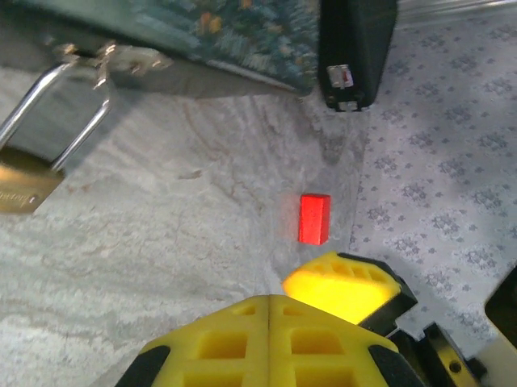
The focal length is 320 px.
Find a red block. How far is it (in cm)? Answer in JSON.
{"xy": [315, 205], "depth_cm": 38.9}
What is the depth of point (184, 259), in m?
0.230
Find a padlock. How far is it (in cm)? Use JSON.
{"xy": [29, 177], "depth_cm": 11.8}
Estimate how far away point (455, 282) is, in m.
0.602
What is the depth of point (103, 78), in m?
0.103
